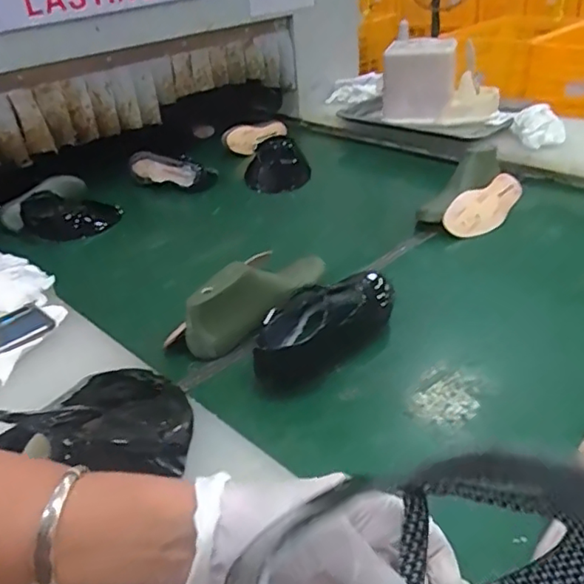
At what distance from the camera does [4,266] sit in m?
0.812

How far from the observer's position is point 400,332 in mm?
765

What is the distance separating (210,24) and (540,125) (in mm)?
684

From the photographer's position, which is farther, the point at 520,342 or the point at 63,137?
the point at 63,137

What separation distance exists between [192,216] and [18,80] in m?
0.393

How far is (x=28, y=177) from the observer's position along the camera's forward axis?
1.134 meters

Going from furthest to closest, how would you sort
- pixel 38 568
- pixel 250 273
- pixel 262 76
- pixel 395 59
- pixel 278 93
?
pixel 278 93 → pixel 262 76 → pixel 395 59 → pixel 250 273 → pixel 38 568

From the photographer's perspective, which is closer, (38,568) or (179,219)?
(38,568)

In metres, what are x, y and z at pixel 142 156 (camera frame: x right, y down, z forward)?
(-0.313, -0.284, 1.219)

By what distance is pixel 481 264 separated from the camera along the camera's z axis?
0.861 metres

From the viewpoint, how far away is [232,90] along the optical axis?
1.388m

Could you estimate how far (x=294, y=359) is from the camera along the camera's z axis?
648mm

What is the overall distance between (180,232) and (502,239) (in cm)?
54.7

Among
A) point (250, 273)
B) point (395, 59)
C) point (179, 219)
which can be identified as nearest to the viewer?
point (250, 273)

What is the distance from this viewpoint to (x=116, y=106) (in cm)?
115.9

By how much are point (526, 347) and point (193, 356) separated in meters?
0.417

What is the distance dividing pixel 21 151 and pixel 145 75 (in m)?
0.281

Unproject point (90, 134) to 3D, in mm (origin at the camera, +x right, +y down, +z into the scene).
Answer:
(-405, -318, 1173)

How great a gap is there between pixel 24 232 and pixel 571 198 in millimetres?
980

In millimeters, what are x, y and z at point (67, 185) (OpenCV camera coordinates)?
(-459, -217, 1193)

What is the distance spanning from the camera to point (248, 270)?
0.719 meters

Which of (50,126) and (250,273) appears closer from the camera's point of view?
(250,273)

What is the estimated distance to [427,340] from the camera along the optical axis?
0.751m
